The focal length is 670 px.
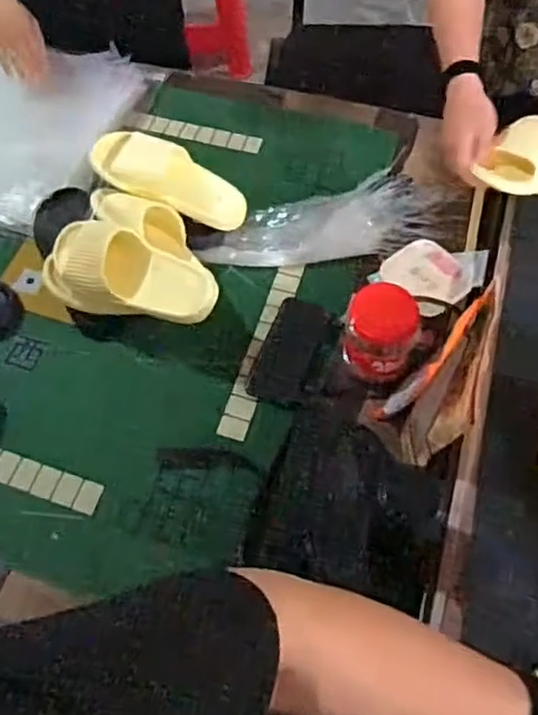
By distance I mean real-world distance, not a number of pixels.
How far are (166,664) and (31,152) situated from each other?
2.716 feet

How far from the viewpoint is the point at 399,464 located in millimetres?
824

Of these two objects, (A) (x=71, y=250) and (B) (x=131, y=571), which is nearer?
(B) (x=131, y=571)

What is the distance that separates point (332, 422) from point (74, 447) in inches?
13.52

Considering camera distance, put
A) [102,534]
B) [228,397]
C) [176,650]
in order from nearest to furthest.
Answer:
[176,650], [102,534], [228,397]

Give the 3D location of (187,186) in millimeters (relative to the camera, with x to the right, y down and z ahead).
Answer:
(-127, -269, 1008)

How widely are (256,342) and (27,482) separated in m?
0.356

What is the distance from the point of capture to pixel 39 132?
113.1cm

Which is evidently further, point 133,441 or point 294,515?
point 133,441

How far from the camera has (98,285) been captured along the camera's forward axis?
87.8 cm

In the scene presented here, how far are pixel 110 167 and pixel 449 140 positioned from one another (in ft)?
1.603

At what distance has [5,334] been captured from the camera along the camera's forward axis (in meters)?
0.982

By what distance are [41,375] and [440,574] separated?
0.575 m

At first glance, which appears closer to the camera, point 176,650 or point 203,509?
point 176,650

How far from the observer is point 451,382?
0.806 meters

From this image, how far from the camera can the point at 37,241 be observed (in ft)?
3.428

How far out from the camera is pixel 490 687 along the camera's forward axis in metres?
0.496

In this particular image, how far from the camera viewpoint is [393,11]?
2.307m

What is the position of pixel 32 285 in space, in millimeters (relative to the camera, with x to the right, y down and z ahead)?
(-364, -114, 1013)

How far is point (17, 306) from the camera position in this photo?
999mm

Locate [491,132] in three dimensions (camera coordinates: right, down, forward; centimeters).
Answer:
(28.8, -29.5, 85.0)

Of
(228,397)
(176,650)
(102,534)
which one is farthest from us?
(228,397)

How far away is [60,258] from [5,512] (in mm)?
335
